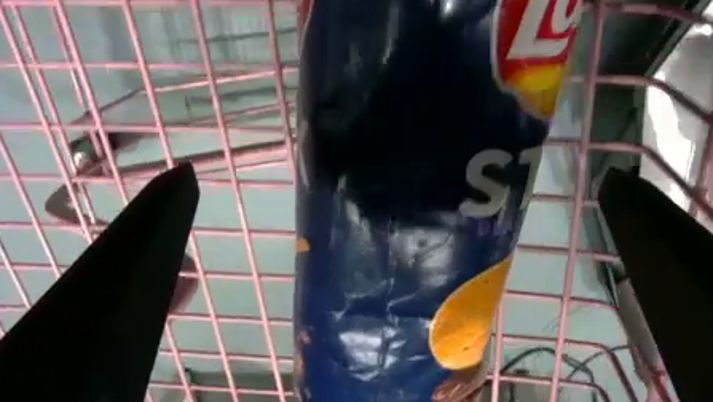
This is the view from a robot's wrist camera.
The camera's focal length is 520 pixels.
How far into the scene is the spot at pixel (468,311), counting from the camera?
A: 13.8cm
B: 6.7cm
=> A
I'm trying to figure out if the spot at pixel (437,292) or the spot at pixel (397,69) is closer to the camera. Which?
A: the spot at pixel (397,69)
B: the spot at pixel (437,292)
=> A
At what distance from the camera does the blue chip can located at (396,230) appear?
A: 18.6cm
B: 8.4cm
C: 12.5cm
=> C
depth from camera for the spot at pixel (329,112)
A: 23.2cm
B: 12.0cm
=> B
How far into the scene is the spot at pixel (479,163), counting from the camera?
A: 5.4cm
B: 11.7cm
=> B
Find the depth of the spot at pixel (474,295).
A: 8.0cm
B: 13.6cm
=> B
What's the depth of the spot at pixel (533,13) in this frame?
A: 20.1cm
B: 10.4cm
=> B
